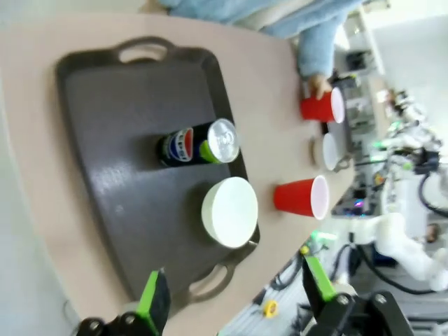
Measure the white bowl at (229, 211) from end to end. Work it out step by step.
Real size ≈ 11.0 cm
Opposite edges: (229, 177), (229, 248)
Size in pixels = 248 − 177 = 71 px
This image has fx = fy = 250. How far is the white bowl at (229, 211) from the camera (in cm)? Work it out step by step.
Distance = focal length × real size / size in pixels = 250 × 11.0 / 71 = 38.7 cm
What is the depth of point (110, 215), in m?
0.302
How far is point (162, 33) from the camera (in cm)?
37.8
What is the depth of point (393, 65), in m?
3.837
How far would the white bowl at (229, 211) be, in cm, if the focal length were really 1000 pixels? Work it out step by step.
Distance = focal length × real size / size in pixels = 1000 × 11.0 / 71 = 154.9 cm
